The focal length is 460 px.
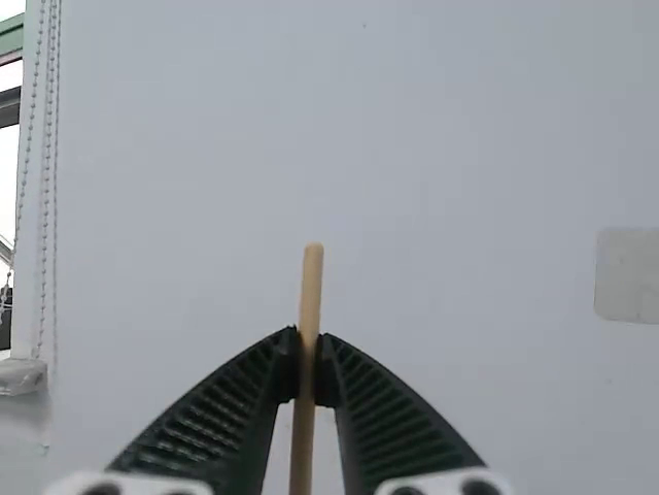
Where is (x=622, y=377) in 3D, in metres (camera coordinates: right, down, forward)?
(0.175, 0.080, 0.288)

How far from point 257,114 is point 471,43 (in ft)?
0.584

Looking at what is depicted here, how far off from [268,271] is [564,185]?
9.11 inches

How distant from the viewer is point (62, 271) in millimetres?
478

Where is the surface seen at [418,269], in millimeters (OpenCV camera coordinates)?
(58, 16, 338)

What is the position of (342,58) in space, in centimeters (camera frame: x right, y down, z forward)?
(0.2, -14.7, 36.1)

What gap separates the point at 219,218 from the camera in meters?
0.408

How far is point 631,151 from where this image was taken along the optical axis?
27.9 centimetres

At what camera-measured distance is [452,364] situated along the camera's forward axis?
1.085ft

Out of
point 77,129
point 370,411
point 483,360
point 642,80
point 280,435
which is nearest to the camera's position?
point 370,411

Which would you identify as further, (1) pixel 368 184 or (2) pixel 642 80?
(1) pixel 368 184

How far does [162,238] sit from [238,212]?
86 mm

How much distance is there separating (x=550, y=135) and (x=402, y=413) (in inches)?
10.32

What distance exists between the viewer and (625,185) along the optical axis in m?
0.281

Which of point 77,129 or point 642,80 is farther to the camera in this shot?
point 77,129

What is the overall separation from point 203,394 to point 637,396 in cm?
29.0

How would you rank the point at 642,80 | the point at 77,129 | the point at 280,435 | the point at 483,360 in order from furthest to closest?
the point at 77,129
the point at 280,435
the point at 483,360
the point at 642,80

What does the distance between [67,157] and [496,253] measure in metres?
0.432

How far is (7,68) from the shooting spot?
2.426 ft

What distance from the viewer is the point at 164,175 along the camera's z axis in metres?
0.434

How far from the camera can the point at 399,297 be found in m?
0.345

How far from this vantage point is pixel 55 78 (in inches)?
19.47
